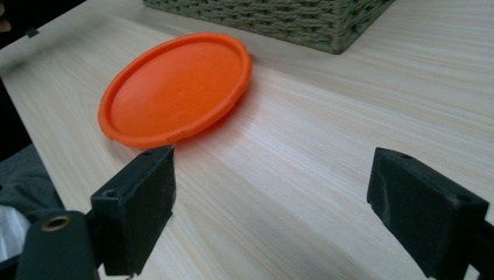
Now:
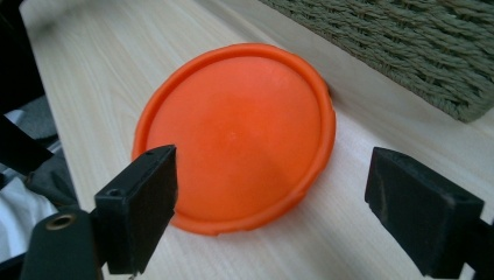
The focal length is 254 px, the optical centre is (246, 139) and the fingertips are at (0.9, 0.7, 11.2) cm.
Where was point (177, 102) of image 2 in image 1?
[135, 82]
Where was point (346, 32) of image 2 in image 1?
[256, 17]
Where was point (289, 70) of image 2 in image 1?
[220, 45]
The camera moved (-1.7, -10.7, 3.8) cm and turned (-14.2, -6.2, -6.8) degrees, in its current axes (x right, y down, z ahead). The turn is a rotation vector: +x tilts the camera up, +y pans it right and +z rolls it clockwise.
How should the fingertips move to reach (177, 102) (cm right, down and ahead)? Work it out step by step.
Match in image 1: (135, 82)
Lens distortion: small
Corrected for the turn = (135, 82) rotated by (14.2, 6.2, 6.8) degrees = (169, 2)
Shift in y = 2 - 102 = -100 px
Pixels from centre = 2 - 139 = -137 px
Depth = (focal length * move down - pixels from centre * move ahead) / shift = (254 * (-10.7) - (-137) * 3.8) / (-100) = (-2717.8 - (-520.6)) / (-100) = -2197.2 / (-100) = 22.0 cm
Right of the camera = (x - centre x) * depth / focal length = (177 - 246) * 22.0 / 254 = -6.0 cm
Down from the camera = (y - centre y) * depth / focal length = (102 - 139) * 22.0 / 254 = -3.2 cm
From the fingertips = (right, down, depth) - fingertips = (-6.0, -3.2, 22.0) - (0.9, 0.7, 11.2) = (-6.9, -3.9, 10.8) cm
Would the fingertips close on that exact spot? no
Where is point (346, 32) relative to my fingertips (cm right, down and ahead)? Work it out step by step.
Match in image 1: (256, 17)
Lens distortion: small
Corrected for the turn = (256, 17) rotated by (14.2, 6.2, 6.8) degrees = (309, -71)
Shift in y = -71 - 32 = -103 px
Pixels from centre = -71 - 139 = -210 px
Depth = (focal length * move down - pixels from centre * move ahead) / shift = (254 * (-10.7) - (-210) * 3.8) / (-103) = (-2717.8 - (-798)) / (-103) = -1919.8 / (-103) = 18.6 cm
Right of the camera = (x - centre x) * depth / focal length = (346 - 246) * 18.6 / 254 = 7.3 cm
Down from the camera = (y - centre y) * depth / focal length = (32 - 139) * 18.6 / 254 = -7.8 cm
From the fingertips = (right, down, depth) - fingertips = (7.3, -7.8, 18.6) - (0.9, 0.7, 11.2) = (6.4, -8.5, 7.4) cm
Would the fingertips close on that exact spot? no
